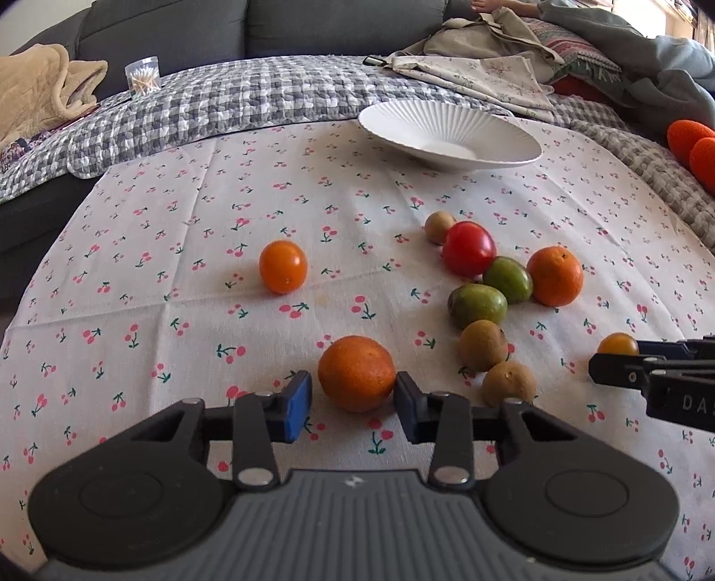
Operator: Depth-wise, the cherry-print cloth located at (267, 188) or the checked blanket located at (233, 103): which comes first?
Robot: cherry-print cloth
Operator: Let's figure out how wide the small orange mandarin located at (356, 373) is. In centimeters, please. Digits only.
Robot: 3.4
Operator: the orange cherry tomato located at (282, 267) how wide
In centimeters, please. Digits only.
Robot: 3.1
